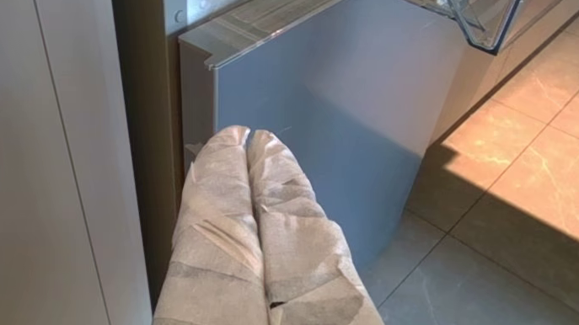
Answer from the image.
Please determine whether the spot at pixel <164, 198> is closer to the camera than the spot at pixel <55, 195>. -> no
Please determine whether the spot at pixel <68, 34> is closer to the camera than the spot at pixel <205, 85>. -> yes
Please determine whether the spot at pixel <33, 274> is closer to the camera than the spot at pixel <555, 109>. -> yes
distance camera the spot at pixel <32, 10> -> Its depth is about 36.2 centimetres.
